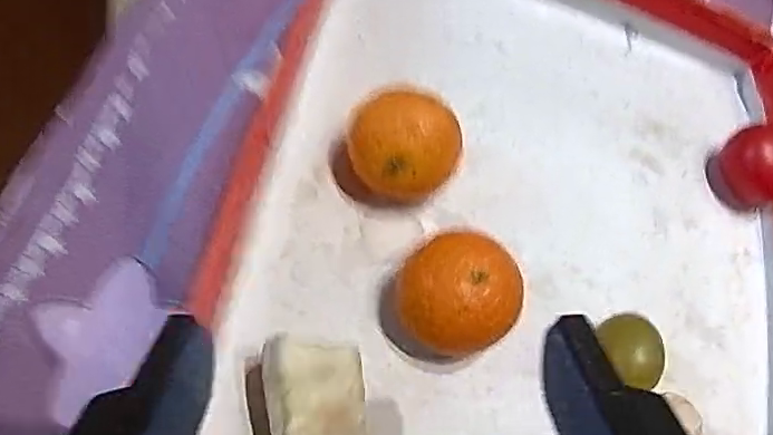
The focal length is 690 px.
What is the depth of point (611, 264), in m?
0.224
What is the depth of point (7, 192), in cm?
22.2
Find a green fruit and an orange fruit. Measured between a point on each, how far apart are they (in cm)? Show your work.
Green fruit: at (633, 341), depth ~ 18.7 cm
Orange fruit: at (459, 291), depth ~ 17.7 cm
Difference across the image ~ 5.7 cm
Depth difference = 18.7 - 17.7 = 1.0 cm
Straight-line distance = sqrt(difference across the image**2 + depth difference**2) = sqrt(5.7**2 + 1.0**2) = 5.8 cm
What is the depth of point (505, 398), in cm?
19.2
